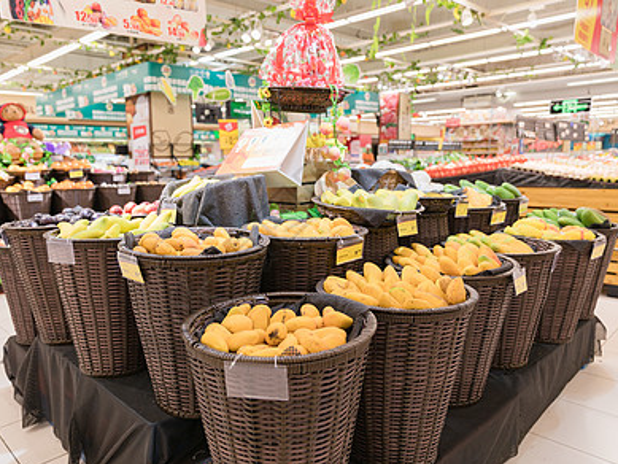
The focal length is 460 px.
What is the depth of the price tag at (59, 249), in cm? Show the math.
Endpoints: (47, 251), (74, 251)
Real span ≈ 9.3 cm
Span in the image = 74 - 47 = 27 px
Depth = focal length × real span / span in the image = 460 × 9.3 / 27 = 158.4 cm
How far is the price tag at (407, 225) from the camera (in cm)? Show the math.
Endpoints: (406, 213), (406, 237)
Real span ≈ 9.5 cm
Span in the image = 237 - 213 = 24 px
Depth = focal length × real span / span in the image = 460 × 9.5 / 24 = 182.1 cm
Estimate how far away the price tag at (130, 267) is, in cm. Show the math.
Endpoints: (117, 252), (143, 283)
Real span ≈ 12.0 cm
Span in the image = √((143 - 117)² + (283 - 252)²) = 40 px
Depth = focal length × real span / span in the image = 460 × 12.0 / 40 = 138.0 cm
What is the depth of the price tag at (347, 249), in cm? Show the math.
Endpoints: (349, 237), (349, 263)
Real span ≈ 9.3 cm
Span in the image = 263 - 237 = 26 px
Depth = focal length × real span / span in the image = 460 × 9.3 / 26 = 164.5 cm
